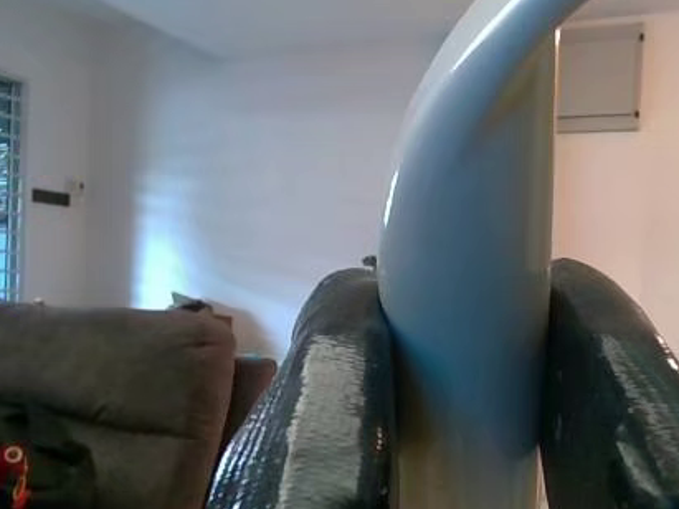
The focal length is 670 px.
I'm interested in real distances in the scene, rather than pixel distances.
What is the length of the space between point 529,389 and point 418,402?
0.045 ft

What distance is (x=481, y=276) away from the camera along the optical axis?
0.241 ft

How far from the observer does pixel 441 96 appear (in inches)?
2.71

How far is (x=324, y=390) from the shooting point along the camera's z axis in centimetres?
6.3

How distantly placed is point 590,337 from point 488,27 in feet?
0.11

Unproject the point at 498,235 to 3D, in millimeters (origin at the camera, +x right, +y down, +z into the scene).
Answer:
(17, -2, 72)

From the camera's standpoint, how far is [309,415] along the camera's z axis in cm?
6.0

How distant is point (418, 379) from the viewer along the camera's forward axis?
3.19 inches

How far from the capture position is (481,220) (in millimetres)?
71

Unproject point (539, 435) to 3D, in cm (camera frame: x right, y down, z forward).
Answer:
(2.6, 2.4, 8.5)

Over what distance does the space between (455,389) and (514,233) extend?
0.067 feet

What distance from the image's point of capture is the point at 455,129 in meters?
0.07

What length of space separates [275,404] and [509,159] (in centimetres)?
3.4

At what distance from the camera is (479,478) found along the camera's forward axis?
8.5 cm

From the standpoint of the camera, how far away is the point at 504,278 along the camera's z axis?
0.242 feet

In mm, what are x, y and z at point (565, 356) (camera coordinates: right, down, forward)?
(26, 12, 76)

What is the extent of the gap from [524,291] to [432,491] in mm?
32
